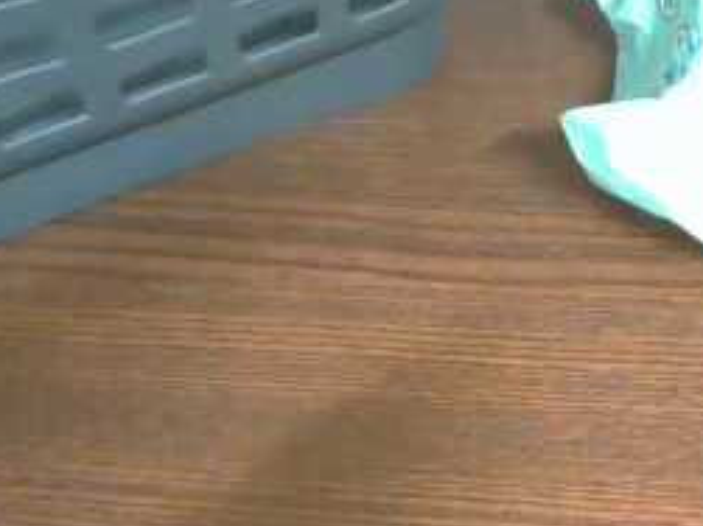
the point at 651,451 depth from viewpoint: 23 cm
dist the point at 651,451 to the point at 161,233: 16 cm
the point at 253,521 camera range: 24 cm
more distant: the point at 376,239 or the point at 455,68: The point at 455,68
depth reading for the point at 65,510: 24 cm
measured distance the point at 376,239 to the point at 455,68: 8 cm
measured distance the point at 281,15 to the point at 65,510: 15 cm
